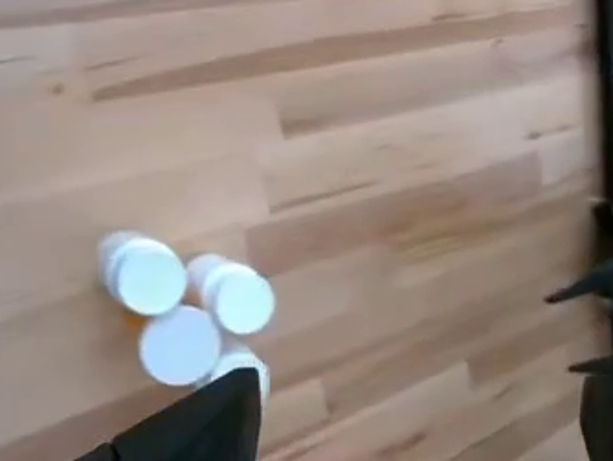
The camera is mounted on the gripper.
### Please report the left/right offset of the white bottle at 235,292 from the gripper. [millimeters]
92 to the left

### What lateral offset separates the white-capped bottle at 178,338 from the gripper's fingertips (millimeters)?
122 to the left

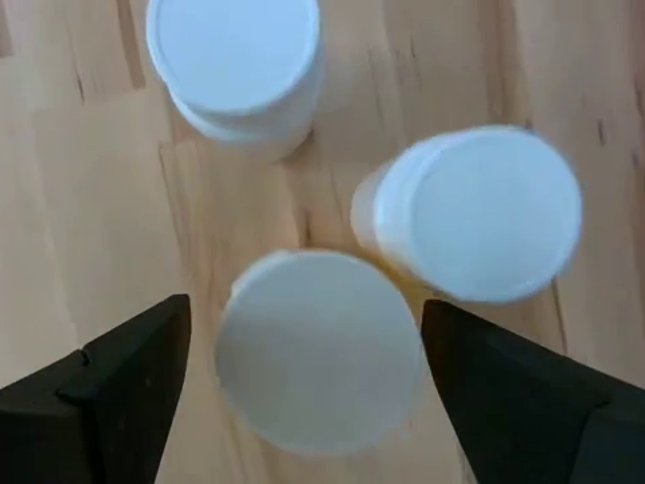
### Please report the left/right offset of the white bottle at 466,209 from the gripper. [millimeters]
28 to the right

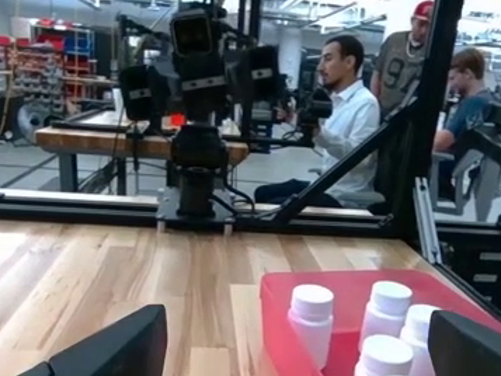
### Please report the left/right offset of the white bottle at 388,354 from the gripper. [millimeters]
78 to the right

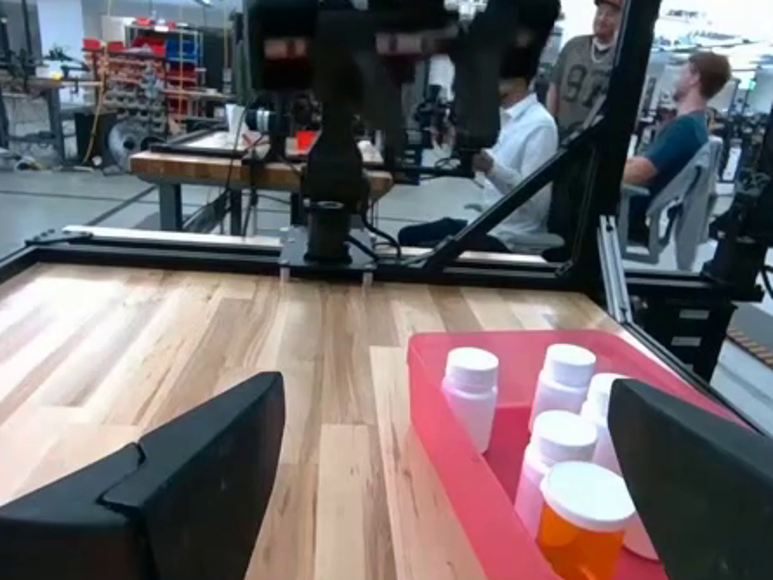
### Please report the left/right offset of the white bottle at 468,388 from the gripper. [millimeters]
32 to the right

